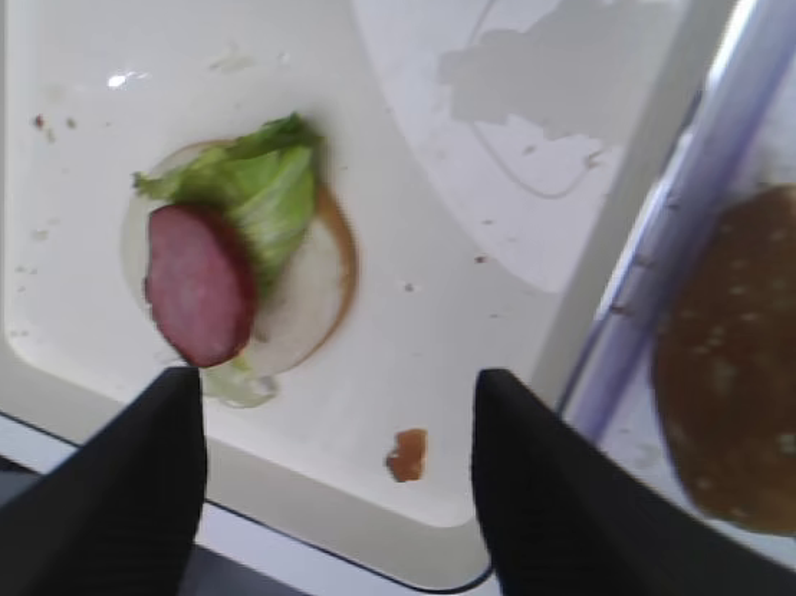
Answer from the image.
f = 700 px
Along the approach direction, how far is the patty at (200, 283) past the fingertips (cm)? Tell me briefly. 12 cm in the pointing direction.
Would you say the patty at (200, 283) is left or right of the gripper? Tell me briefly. Left, I think.
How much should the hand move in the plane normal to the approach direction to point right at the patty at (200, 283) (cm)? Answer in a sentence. The gripper should go 5 cm left and 3 cm down.
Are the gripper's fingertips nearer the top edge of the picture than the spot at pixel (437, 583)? Yes.
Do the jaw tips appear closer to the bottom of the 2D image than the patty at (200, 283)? Yes.
